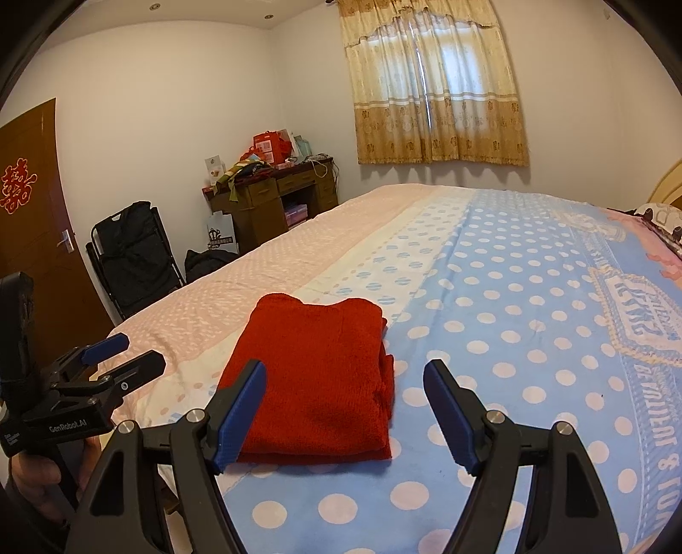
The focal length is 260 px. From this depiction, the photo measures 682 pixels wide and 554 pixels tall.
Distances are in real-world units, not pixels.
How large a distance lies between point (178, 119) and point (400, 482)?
8.128ft

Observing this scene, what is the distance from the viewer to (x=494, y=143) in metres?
1.548

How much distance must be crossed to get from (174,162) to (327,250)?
185.5cm

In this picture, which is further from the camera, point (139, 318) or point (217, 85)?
point (217, 85)

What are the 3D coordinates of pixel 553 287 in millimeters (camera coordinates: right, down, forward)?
(387, -11, 369)

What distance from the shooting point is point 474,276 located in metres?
0.446

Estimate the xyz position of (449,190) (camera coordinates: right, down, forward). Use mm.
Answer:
(528, -513, 1158)

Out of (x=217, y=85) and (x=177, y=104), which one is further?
(x=217, y=85)

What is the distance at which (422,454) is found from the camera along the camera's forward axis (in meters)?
0.191

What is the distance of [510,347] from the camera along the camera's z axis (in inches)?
10.98

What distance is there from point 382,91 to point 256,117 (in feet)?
4.117

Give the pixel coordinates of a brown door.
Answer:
[30,239]

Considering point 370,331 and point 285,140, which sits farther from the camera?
point 285,140

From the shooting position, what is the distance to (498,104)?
1.349 m

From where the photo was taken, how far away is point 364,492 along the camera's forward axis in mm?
170

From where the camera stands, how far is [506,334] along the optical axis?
0.300 m

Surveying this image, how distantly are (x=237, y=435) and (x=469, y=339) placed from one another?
0.305 metres

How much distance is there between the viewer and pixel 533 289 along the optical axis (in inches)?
14.75
